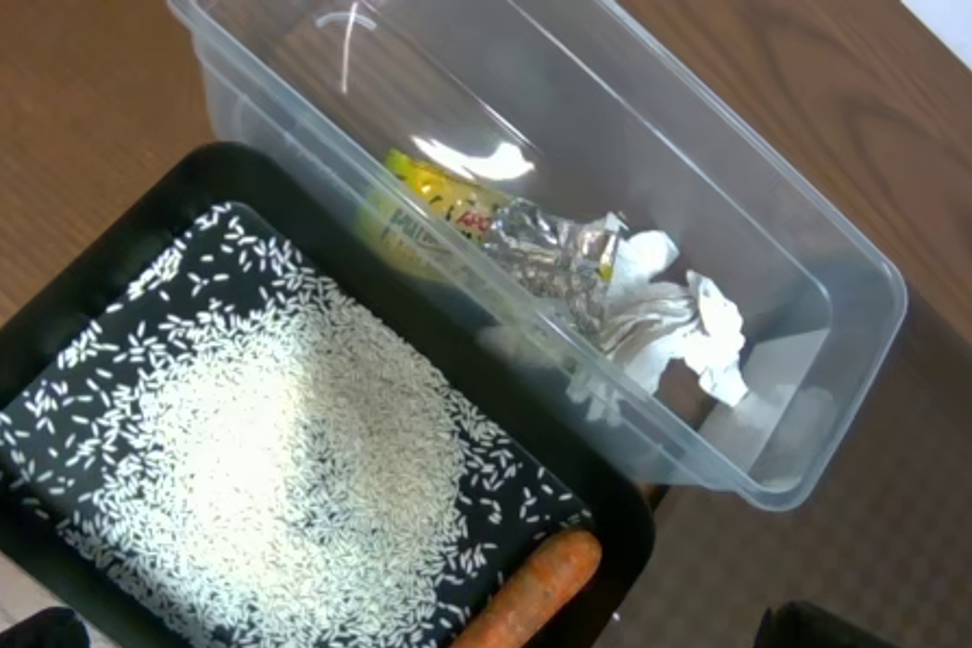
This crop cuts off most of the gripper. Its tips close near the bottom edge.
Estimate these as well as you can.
the black tray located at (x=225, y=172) sideways distance from gripper - 0.089 m left
Euclidean distance to the carrot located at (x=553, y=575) from fingertips - 0.240 m
the black tray depth along approach from the fingertips - 0.260 m
the black tray up/down offset (gripper frame) - 0.021 m up
